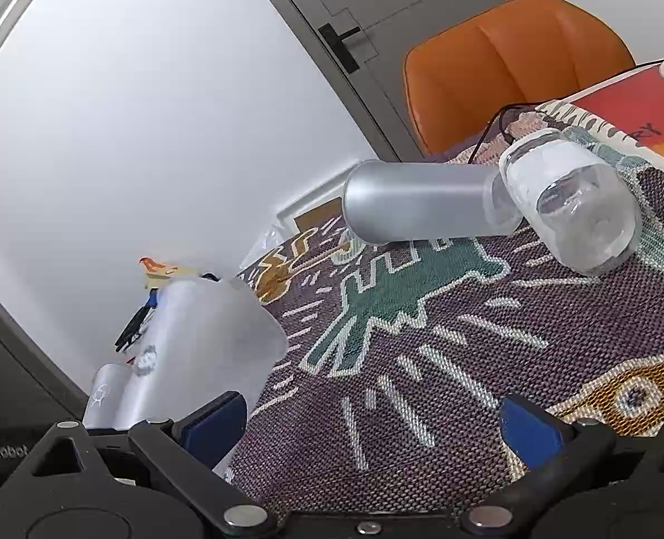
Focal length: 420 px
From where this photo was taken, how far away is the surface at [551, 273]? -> In this image, the depth of the surface at [551, 273] is roughly 25 cm.
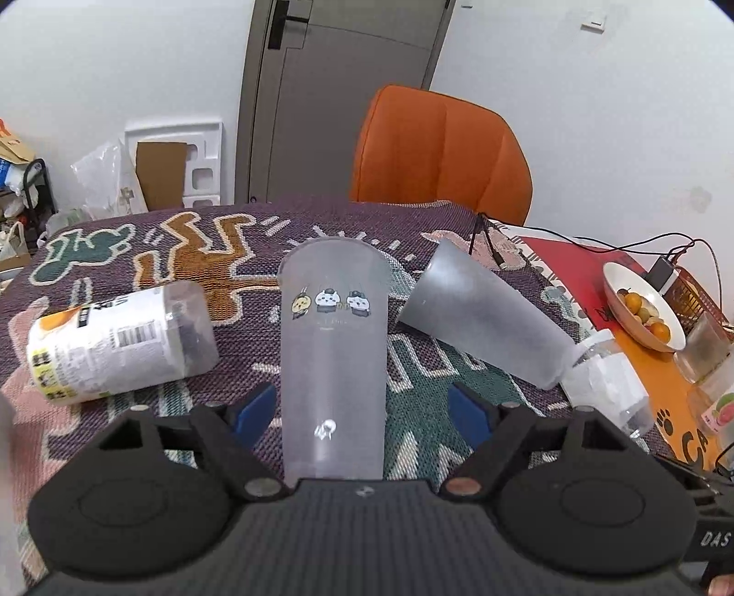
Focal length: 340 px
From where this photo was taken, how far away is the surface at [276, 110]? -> In this image, the depth of the surface at [276, 110] is roughly 133 cm.
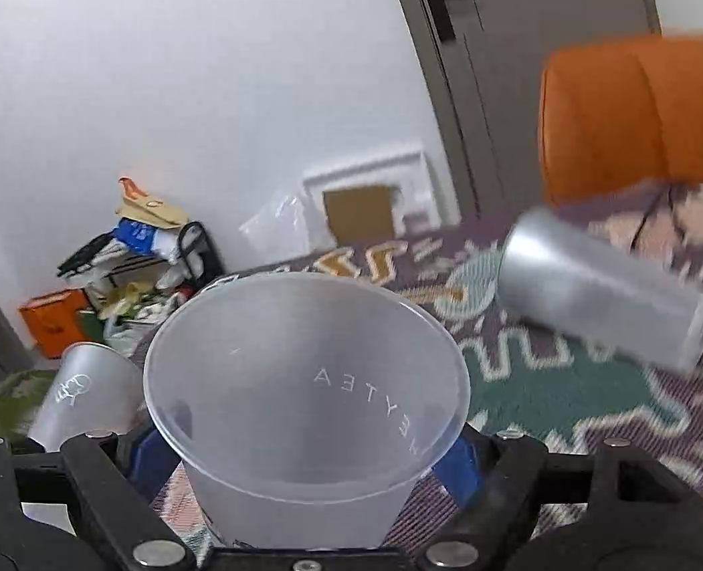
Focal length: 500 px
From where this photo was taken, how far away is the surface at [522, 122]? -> In this image, the depth of the surface at [522, 122] is roughly 161 cm.
